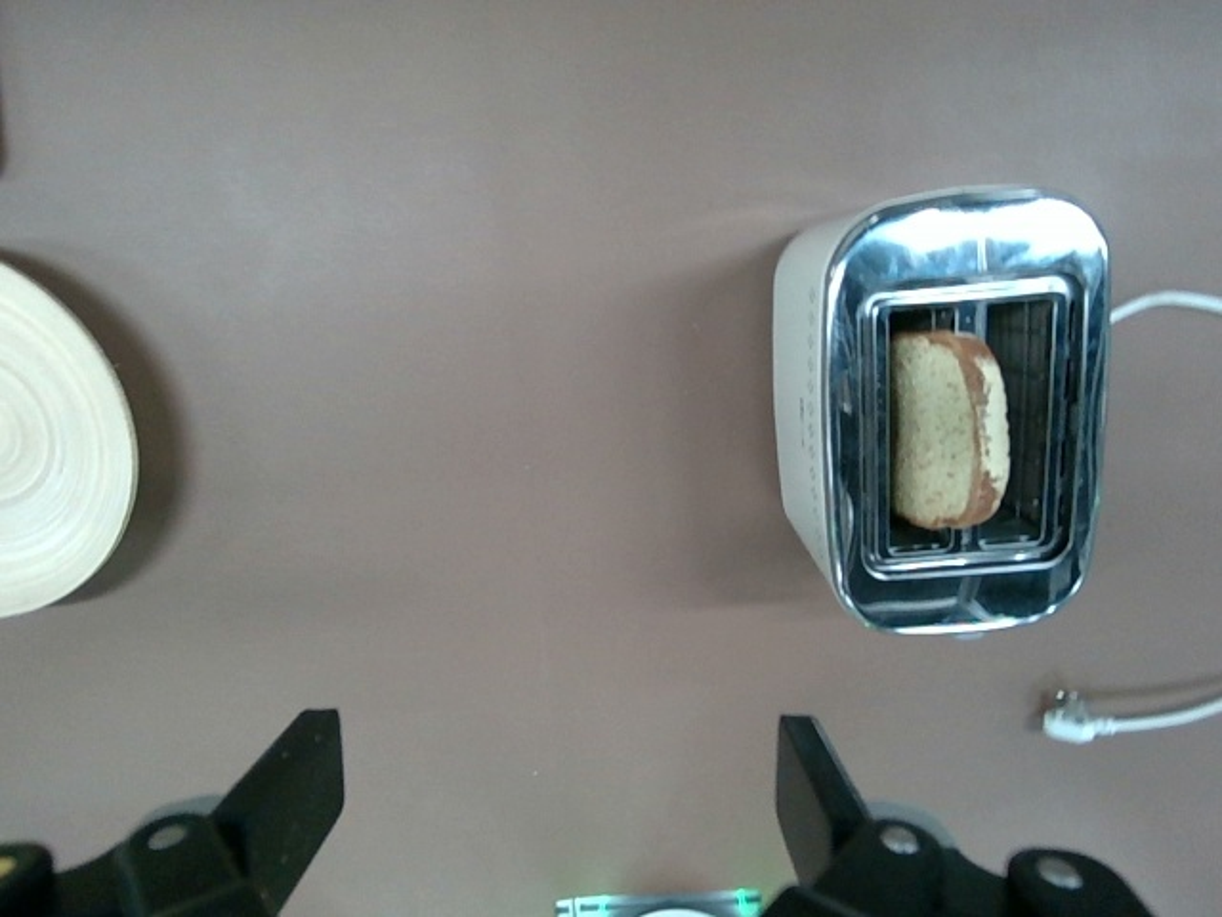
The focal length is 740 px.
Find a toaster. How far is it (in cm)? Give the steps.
Pixel: (955, 249)
Edges: (942, 193), (942, 633)
Span in pixels = 633 − 193 = 440 px
Real span ≈ 24.8 cm
Depth = focal length × real span / span in pixels = 740 × 24.8 / 440 = 41.7 cm
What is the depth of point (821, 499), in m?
0.434
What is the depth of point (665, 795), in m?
0.673
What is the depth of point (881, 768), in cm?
66.1
